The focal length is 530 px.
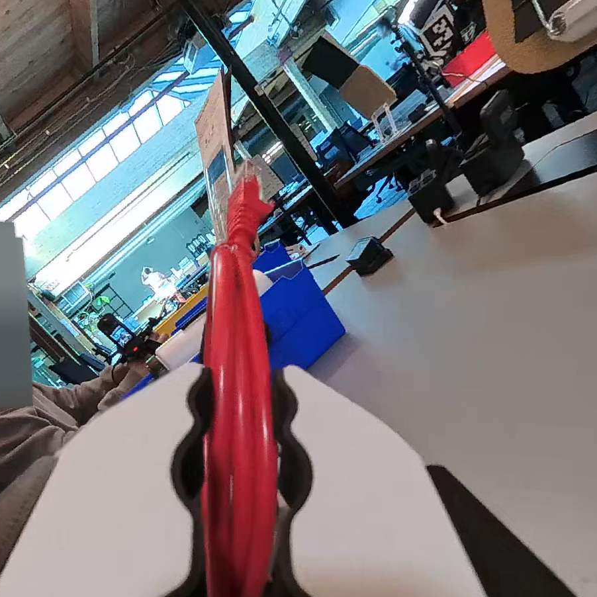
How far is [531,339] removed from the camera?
365 millimetres

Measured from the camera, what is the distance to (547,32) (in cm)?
39.2

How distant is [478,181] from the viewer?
0.750m

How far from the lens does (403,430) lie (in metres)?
0.365

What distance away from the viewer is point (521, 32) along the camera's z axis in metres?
0.403

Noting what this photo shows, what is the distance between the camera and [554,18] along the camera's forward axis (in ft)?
1.197

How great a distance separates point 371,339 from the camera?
1.868ft

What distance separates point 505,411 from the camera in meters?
0.311
